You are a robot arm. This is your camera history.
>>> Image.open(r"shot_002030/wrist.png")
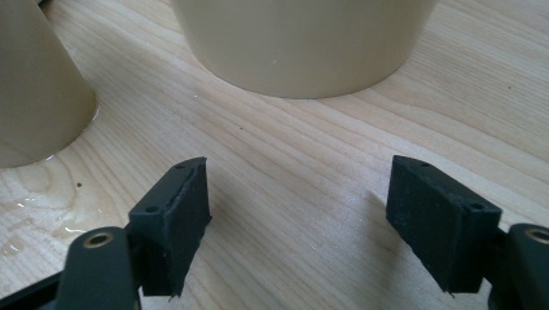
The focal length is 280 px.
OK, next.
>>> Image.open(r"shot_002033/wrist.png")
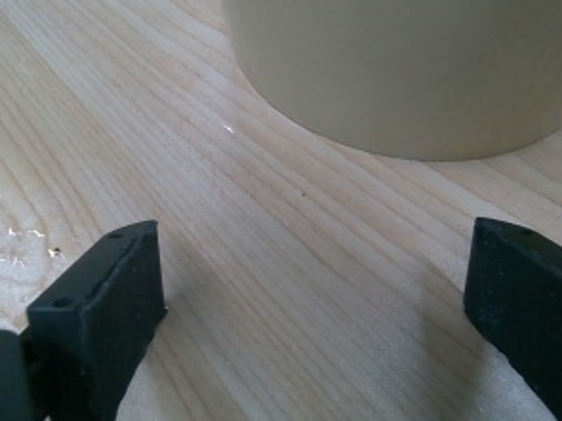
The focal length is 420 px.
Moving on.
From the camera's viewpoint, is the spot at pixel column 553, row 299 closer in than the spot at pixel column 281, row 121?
yes

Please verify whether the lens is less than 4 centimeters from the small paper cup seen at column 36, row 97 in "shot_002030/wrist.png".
no

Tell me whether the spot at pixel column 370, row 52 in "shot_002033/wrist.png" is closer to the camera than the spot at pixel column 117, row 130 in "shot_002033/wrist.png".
yes

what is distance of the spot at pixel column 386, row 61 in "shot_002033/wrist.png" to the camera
The spot at pixel column 386, row 61 in "shot_002033/wrist.png" sits 9.8 centimeters from the camera.

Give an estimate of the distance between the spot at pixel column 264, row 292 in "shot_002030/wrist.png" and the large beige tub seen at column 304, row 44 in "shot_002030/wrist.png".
A straight line from the spot at pixel column 264, row 292 in "shot_002030/wrist.png" to the large beige tub seen at column 304, row 44 in "shot_002030/wrist.png" would be 9.1 centimeters long.

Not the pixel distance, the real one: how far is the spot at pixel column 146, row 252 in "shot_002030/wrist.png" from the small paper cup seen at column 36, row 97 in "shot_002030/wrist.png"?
In the real scene, the spot at pixel column 146, row 252 in "shot_002030/wrist.png" and the small paper cup seen at column 36, row 97 in "shot_002030/wrist.png" are separated by 8.4 centimeters, point to point.

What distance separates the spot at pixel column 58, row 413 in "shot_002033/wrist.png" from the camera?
The range from the camera to the spot at pixel column 58, row 413 in "shot_002033/wrist.png" is 5.9 centimeters.

